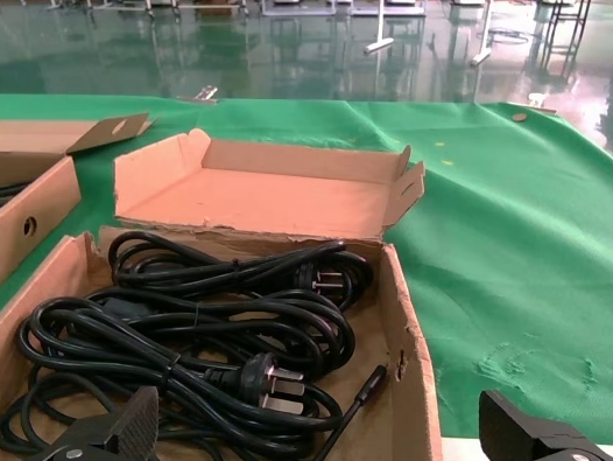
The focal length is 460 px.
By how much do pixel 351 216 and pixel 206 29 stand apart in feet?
13.292

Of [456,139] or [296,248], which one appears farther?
[456,139]

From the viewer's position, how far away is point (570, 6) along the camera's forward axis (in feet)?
13.151

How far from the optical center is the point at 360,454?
0.824 ft

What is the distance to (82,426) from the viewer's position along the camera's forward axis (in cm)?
11.5

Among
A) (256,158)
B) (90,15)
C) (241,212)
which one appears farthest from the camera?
(90,15)

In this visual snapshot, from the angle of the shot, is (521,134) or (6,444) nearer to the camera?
(6,444)

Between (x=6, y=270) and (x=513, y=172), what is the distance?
515 millimetres

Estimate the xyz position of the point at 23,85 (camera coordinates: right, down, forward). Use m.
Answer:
(-1.814, -0.928, 2.861)

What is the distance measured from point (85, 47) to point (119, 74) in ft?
2.756

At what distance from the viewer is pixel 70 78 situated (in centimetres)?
296.0

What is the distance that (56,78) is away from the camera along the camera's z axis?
2.962m

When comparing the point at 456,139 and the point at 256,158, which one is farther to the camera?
the point at 456,139

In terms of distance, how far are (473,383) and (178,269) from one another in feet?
0.738

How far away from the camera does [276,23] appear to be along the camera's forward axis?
4.051m

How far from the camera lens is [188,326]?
1.000ft

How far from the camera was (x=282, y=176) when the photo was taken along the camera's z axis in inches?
20.28

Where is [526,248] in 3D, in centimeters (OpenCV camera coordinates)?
(19.4, 1.5, 40.3)

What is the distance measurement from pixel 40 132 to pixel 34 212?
11.03 inches

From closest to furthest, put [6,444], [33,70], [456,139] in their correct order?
[6,444], [456,139], [33,70]

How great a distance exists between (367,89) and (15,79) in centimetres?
230.8

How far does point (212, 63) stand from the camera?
3.157 m

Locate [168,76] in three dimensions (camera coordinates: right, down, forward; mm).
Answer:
(-910, -1015, 2962)
